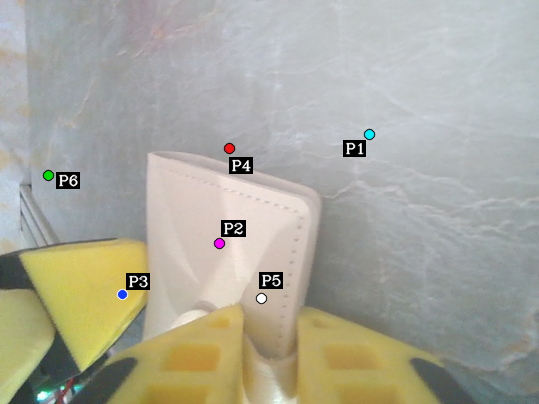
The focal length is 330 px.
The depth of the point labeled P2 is 9.3 centimetres.
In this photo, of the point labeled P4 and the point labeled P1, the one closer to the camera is the point labeled P1.
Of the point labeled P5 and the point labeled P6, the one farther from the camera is the point labeled P6.
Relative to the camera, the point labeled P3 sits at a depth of 13.3 centimetres.
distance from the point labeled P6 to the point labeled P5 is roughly 34.7 centimetres
